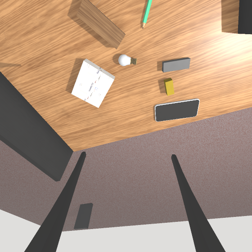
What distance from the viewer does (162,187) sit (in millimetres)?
2407

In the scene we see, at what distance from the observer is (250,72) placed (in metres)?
0.362

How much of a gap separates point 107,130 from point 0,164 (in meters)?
2.567

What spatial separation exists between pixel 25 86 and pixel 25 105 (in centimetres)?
7.2

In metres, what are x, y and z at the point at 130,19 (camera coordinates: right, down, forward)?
(0.011, -0.253, 0.296)

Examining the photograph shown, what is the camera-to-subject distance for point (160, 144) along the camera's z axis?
1.682m

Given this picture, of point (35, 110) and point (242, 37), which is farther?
point (35, 110)

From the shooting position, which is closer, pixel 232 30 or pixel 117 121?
pixel 232 30

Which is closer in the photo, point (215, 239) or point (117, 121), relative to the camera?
point (215, 239)

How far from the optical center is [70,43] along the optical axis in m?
0.329

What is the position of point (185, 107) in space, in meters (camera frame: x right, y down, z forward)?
(0.204, -0.064, 0.427)

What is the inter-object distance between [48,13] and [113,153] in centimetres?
165.8

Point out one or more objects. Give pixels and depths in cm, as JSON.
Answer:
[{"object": "box", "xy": [92, 83], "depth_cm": 36.1}, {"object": "bulb", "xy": [126, 60], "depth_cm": 32.7}, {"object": "block", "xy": [100, 23], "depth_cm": 27.7}, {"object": "phone", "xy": [176, 109], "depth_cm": 43.4}]

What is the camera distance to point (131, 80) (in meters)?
0.384

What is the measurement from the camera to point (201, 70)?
14.28 inches

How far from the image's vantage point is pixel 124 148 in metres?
1.751

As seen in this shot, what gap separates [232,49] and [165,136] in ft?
4.343

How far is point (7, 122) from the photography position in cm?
37.4
